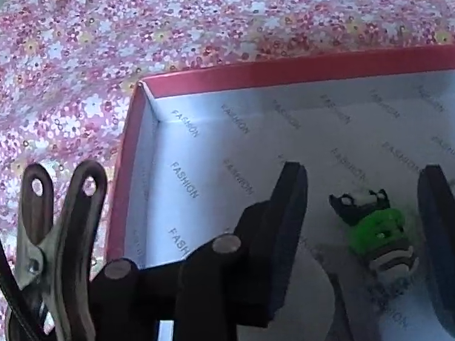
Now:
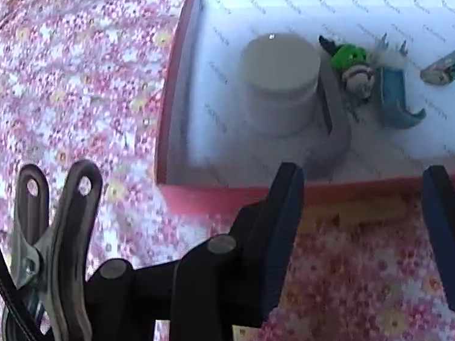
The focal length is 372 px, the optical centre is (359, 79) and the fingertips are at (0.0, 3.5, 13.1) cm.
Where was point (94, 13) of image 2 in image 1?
[26, 132]
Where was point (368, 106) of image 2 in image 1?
[407, 294]
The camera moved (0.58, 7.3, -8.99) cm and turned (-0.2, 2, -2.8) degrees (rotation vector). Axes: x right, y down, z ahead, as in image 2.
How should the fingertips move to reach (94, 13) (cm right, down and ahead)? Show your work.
Match in image 1: (26, 132)
Lens distortion: too large to triangulate
Depth: about 23.6 cm
Right of the camera: about -20.9 cm
Down from the camera: about -5.2 cm
Offset = (right, down, depth) - fingertips = (-20.9, -5.2, 23.6) - (0.0, 3.5, 13.1) = (-20.9, -8.7, 10.5) cm
Between the fingers? no
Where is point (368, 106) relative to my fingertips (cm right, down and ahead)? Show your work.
Match in image 1: (407, 294)
Lens distortion: too large to triangulate
Depth: about 22.5 cm
Right of the camera = (x - centre x) * depth / focal length = (368 - 359) * 22.5 / 372 = 0.5 cm
Down from the camera = (y - centre y) * depth / focal length = (106 - 79) * 22.5 / 372 = 1.6 cm
Offset = (right, down, depth) - fingertips = (0.5, 1.6, 22.5) - (0.0, 3.5, 13.1) = (0.5, -1.9, 9.4) cm
Between the fingers? no
